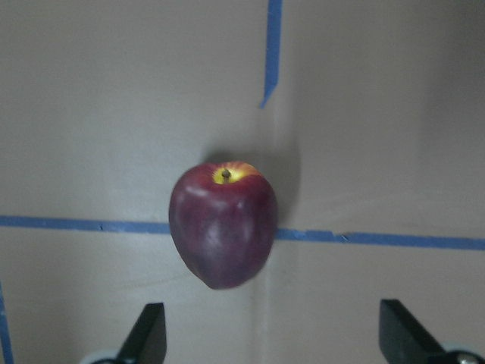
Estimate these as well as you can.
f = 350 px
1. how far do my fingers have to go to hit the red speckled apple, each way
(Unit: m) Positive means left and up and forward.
0.025, 0.033, 0.061
